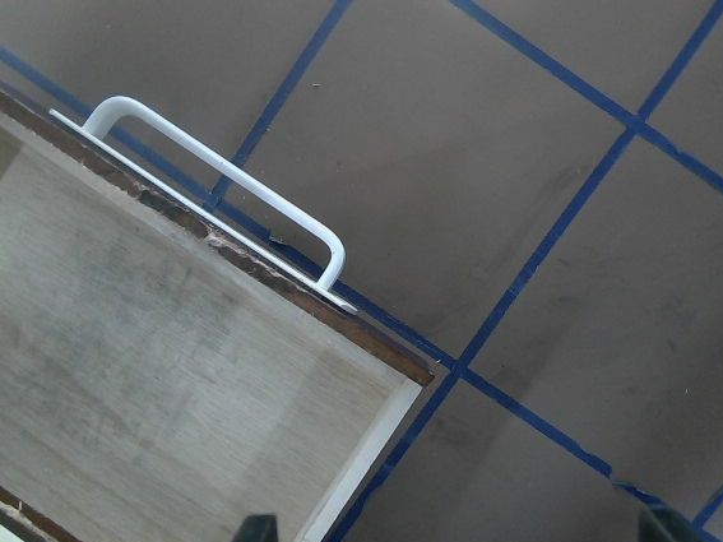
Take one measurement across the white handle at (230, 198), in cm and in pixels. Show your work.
Actual size ≈ 16.4 cm
Endpoints: (96, 109), (340, 272)
Apparent size = √((340 − 96)² + (272 − 109)²) = 293 px
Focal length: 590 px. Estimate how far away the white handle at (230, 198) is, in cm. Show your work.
Distance from the camera = focal length × actual size ÷ apparent size = 590 × 16.4 ÷ 293 = 33.0 cm
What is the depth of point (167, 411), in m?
0.373
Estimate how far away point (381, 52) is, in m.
0.462
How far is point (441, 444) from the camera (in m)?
0.489
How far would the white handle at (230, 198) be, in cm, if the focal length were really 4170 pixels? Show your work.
Distance from the camera = focal length × actual size ÷ apparent size = 4170 × 16.4 ÷ 293 = 233.4 cm
